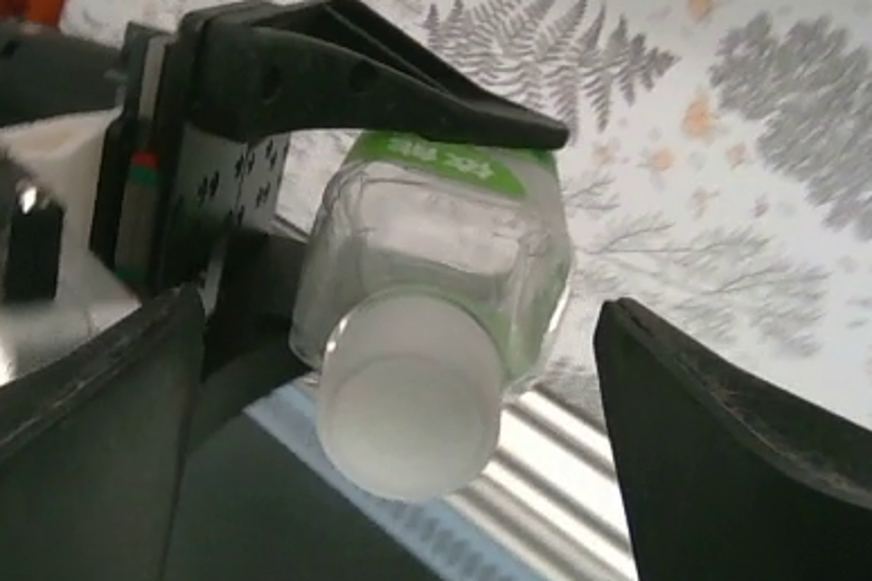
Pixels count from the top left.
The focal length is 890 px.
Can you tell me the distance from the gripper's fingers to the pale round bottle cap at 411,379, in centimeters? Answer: roughly 1.2 centimeters
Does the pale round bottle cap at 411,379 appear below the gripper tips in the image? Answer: yes
